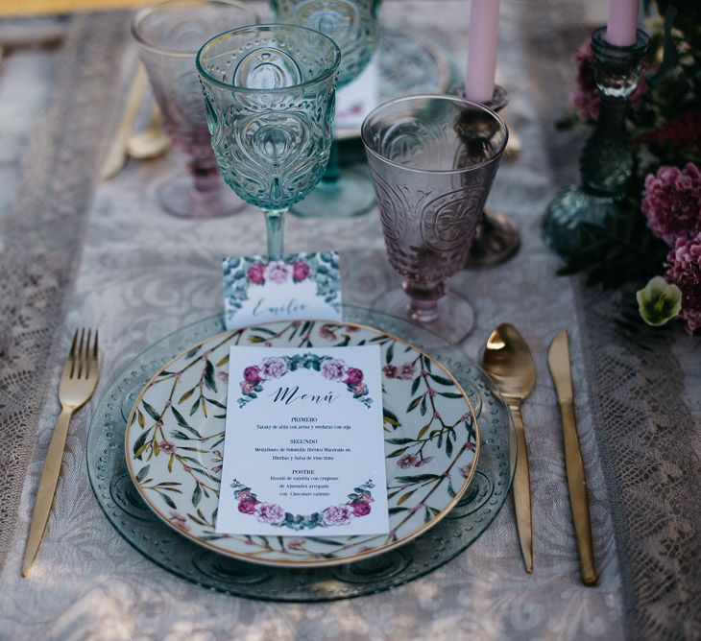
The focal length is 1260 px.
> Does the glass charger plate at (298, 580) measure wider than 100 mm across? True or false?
true
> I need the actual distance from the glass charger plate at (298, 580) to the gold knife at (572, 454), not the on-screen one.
233 mm
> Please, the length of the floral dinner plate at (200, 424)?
250 mm
